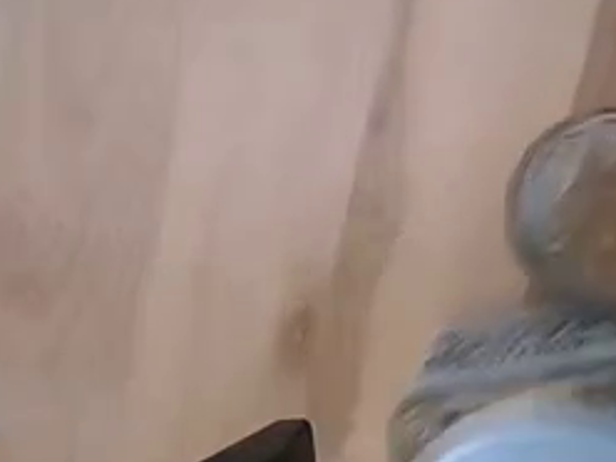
[request] Distance from point (204, 276) to point (614, 48)?
1: 115 mm
2: 53 mm
[reply] 1: 115 mm
[request] Quick one: depth of point (88, 336)?
1: 107 mm
2: 453 mm
3: 221 mm
[reply] 3: 221 mm
[request] What's the depth to point (530, 448)?
1: 92 mm
2: 58 mm
3: 148 mm
[reply] 1: 92 mm
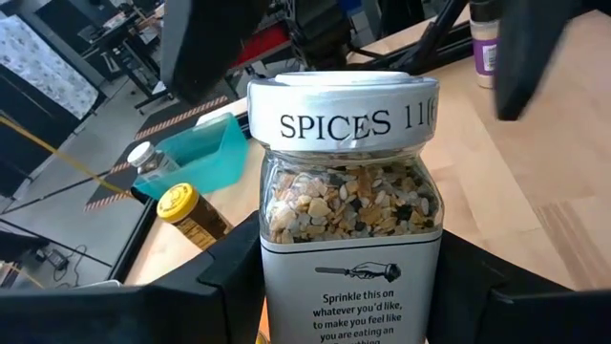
[request] Distance from point (474, 191) to point (125, 268)?
1: 500 mm
2: 4568 mm
3: 2184 mm
4: 1045 mm
[reply] 1: 500 mm
[request] Quick one: depth of point (56, 108)?
1: 1443 mm
2: 8453 mm
3: 2601 mm
4: 4689 mm
[reply] 4: 4689 mm
[request] What's the depth to point (122, 29)?
1: 7432 mm
2: 792 mm
3: 3523 mm
4: 1670 mm
[reply] 3: 3523 mm
